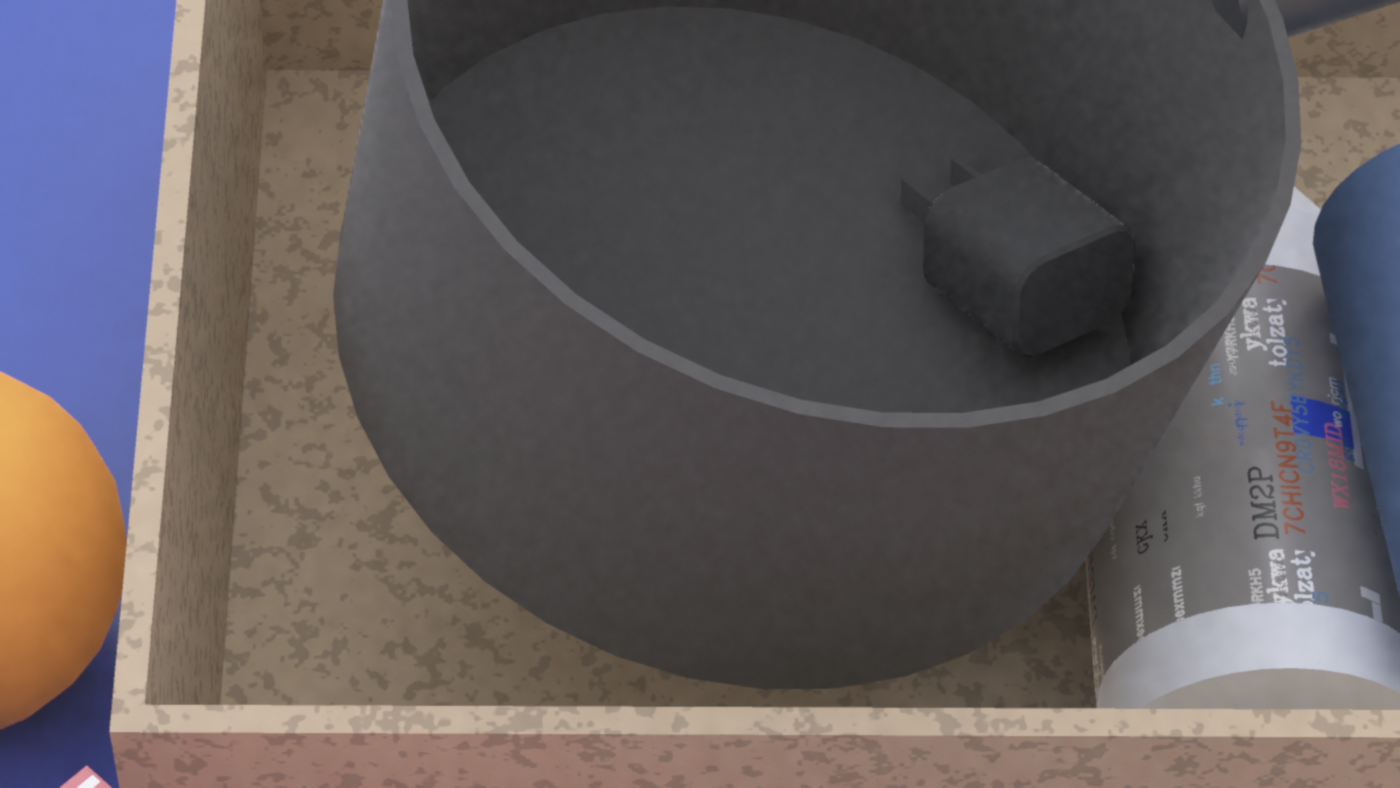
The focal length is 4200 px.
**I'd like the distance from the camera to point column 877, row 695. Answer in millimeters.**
875

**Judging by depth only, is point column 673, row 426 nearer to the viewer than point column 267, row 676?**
yep

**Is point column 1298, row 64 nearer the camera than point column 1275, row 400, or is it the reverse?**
point column 1275, row 400

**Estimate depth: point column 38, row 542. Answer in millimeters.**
824

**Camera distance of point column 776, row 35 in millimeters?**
880

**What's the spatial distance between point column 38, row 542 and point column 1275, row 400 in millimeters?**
247

